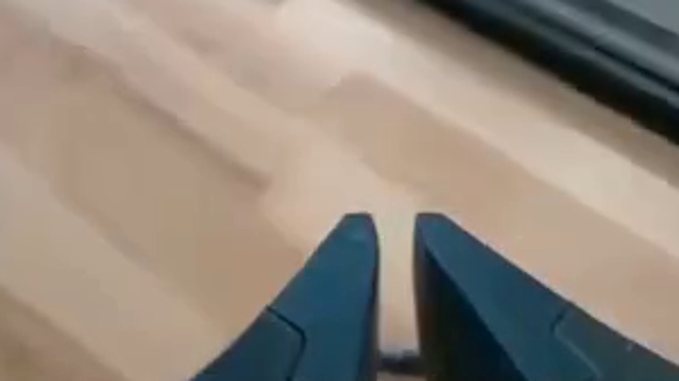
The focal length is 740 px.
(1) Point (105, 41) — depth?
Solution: 330 millimeters
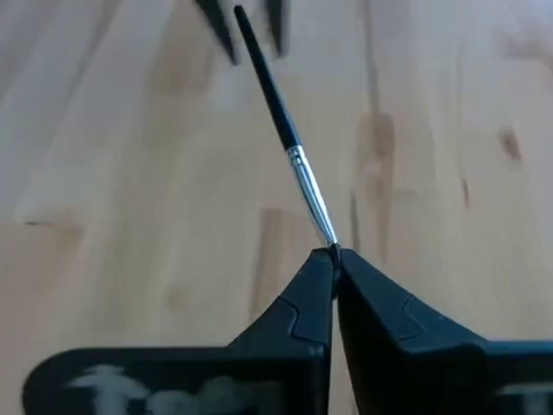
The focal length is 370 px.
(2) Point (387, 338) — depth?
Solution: 62 millimeters
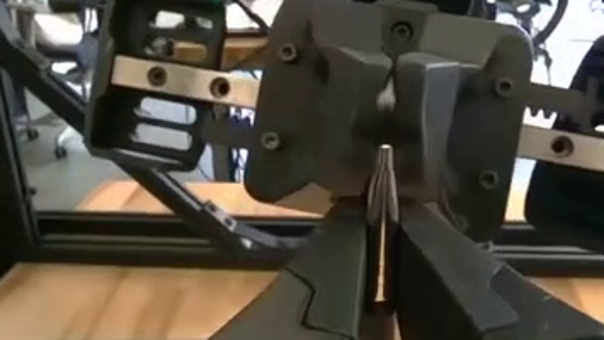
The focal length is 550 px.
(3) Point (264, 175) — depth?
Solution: 145 millimeters
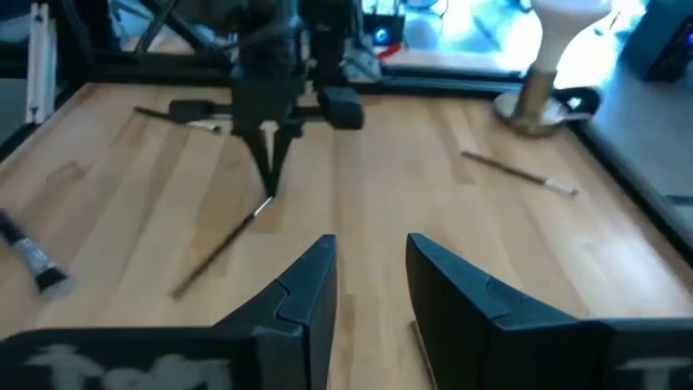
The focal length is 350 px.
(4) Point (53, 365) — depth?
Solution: 33 millimeters
